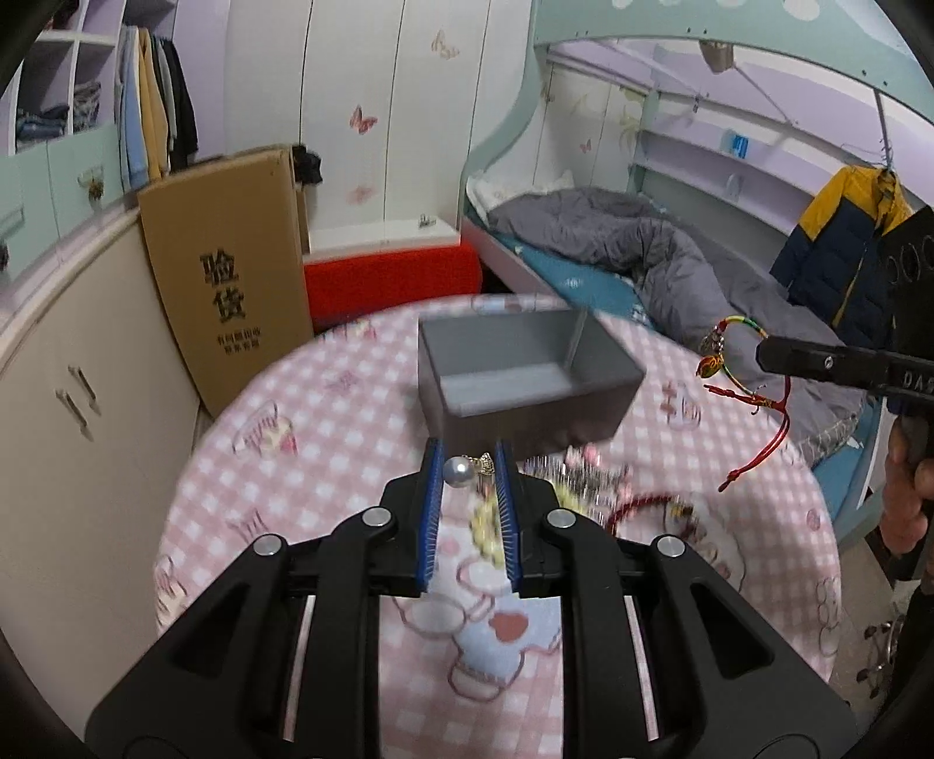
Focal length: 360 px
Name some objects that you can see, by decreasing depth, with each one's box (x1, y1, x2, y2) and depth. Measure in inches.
1. red cushion: [304, 241, 482, 329]; 53.0 in
2. gray blanket: [489, 188, 865, 466]; 33.4 in
3. brown cardboard box: [138, 147, 313, 417]; 29.6 in
4. gray storage box: [418, 309, 644, 459]; 12.1 in

